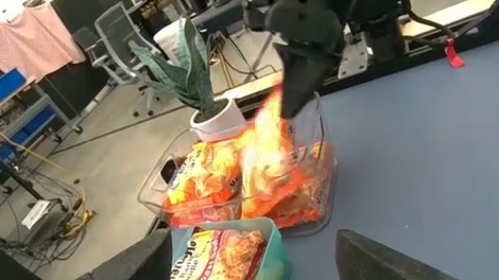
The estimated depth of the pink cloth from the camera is 4.97m.
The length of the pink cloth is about 1.14m.
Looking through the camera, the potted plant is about 0.62m away.
